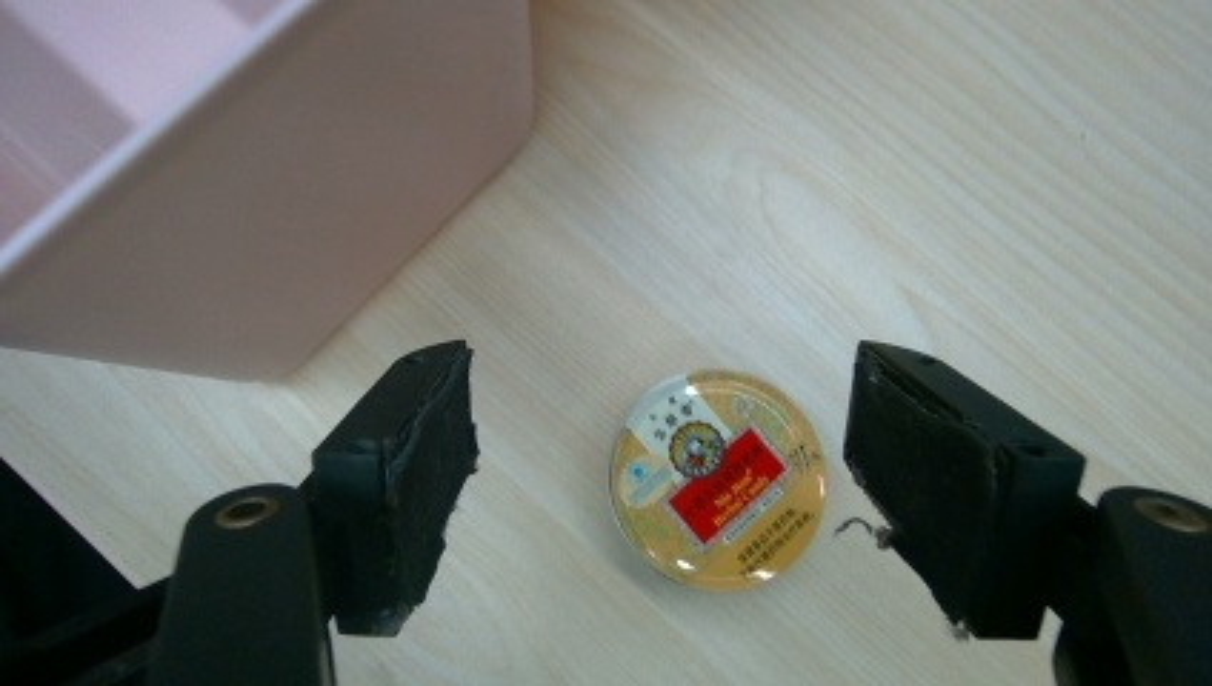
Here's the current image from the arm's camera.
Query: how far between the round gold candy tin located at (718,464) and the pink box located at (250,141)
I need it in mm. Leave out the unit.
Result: 153
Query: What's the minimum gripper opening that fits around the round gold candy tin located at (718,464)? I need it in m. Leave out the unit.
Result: 0.069
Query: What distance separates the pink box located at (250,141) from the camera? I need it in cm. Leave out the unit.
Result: 11.5
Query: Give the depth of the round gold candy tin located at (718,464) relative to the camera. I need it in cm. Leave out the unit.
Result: 19.8
